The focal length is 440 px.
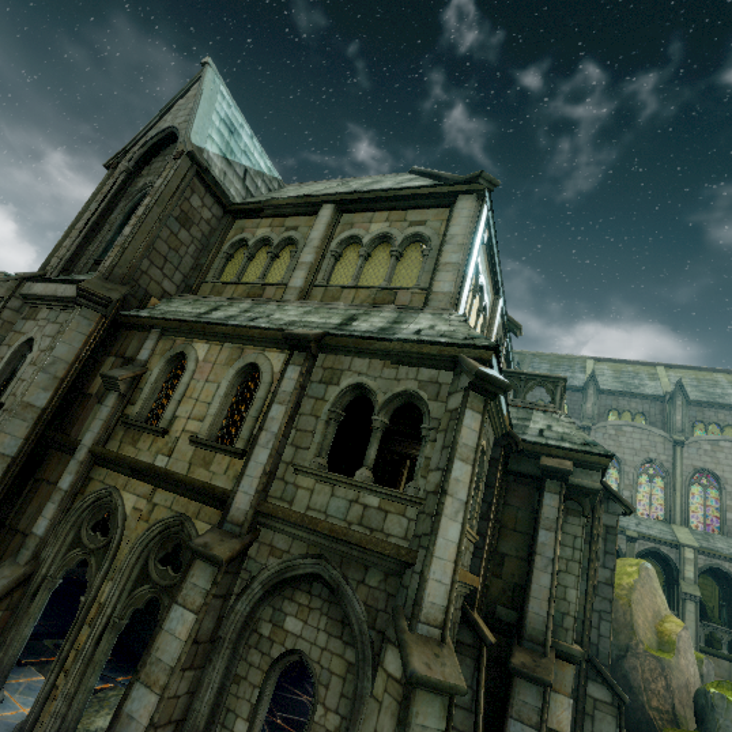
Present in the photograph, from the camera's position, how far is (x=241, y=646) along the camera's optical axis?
7258 millimetres

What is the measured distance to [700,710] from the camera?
1183cm

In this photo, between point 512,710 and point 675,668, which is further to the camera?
point 675,668

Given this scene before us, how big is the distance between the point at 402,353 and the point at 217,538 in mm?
4655

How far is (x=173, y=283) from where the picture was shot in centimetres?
1355

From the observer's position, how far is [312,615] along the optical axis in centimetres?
717

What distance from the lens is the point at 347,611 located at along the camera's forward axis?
698cm

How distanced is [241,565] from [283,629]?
1228 mm

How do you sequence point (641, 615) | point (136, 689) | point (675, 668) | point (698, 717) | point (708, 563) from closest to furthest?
1. point (136, 689)
2. point (698, 717)
3. point (675, 668)
4. point (641, 615)
5. point (708, 563)

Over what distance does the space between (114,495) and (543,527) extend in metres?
9.71

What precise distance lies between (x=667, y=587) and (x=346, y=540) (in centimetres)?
3365

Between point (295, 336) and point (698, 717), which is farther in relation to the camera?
point (698, 717)

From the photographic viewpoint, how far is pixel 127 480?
9.36 metres

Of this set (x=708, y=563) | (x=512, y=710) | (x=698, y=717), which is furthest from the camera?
(x=708, y=563)

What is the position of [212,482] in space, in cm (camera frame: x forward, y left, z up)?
(864, 308, -231)

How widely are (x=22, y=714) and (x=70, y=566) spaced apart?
102 inches

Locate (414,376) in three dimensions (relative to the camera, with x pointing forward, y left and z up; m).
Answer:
(8.19, -0.88, -0.17)

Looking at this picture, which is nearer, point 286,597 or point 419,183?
point 286,597

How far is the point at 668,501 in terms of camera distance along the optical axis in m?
33.1

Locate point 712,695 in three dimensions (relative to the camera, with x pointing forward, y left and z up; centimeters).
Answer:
(1125, -826, -787)

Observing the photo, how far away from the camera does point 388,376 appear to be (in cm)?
837

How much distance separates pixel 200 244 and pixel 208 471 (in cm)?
874

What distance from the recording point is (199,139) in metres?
14.2
